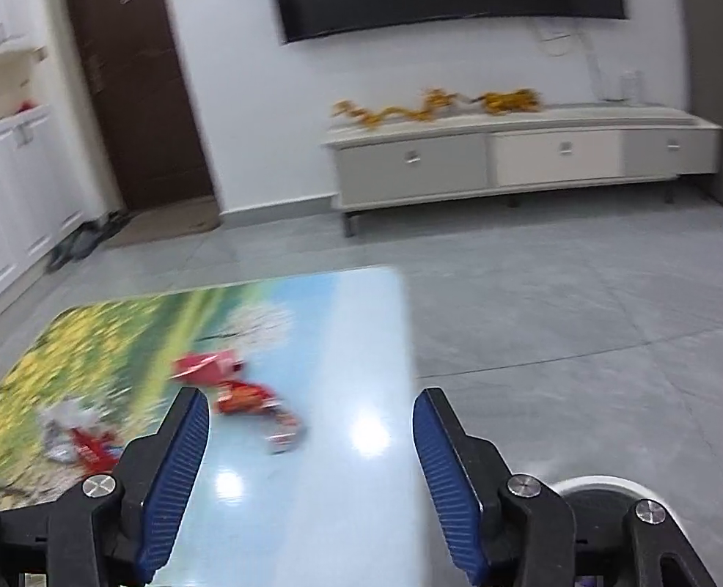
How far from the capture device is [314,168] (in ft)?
6.64

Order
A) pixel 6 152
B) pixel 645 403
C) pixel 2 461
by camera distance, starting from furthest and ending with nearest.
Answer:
pixel 6 152, pixel 645 403, pixel 2 461

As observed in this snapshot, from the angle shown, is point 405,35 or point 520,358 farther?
point 405,35

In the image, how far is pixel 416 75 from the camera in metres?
1.77

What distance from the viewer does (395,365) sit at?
45.2 cm

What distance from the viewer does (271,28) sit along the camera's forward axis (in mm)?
1668

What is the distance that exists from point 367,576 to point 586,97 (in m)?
2.13

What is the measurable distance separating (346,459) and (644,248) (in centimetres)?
154.0

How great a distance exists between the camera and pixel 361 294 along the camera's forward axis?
57.5 cm

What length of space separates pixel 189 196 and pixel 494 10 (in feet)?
6.94

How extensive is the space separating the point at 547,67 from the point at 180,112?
6.766ft

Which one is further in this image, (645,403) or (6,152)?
(6,152)

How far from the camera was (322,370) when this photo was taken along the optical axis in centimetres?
46.3

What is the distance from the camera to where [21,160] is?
6.323 feet

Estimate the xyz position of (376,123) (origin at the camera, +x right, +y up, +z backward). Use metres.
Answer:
(0.072, 0.692, -1.760)

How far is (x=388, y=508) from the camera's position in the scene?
313 millimetres

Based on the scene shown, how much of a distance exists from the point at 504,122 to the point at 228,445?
5.266ft

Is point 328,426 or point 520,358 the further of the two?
point 520,358

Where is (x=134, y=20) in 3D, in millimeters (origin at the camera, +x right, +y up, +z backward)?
(-1328, 1665, -2114)

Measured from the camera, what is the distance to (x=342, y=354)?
48.1 centimetres

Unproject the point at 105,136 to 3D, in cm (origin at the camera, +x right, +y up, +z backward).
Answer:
(-167.4, 104.4, -251.5)

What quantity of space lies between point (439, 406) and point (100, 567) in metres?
0.08

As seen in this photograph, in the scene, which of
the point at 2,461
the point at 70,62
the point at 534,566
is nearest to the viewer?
the point at 534,566
